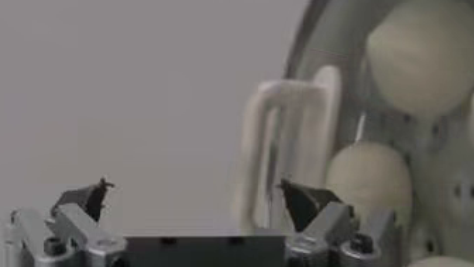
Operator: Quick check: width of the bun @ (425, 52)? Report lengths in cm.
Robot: The bun @ (425, 52): about 6.9 centimetres.
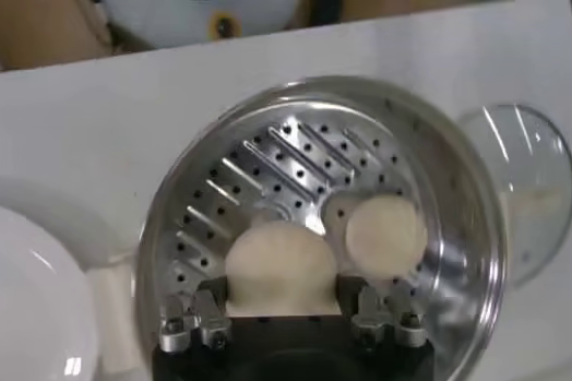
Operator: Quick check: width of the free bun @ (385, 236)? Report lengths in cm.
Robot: The free bun @ (385, 236): about 7.2 centimetres.
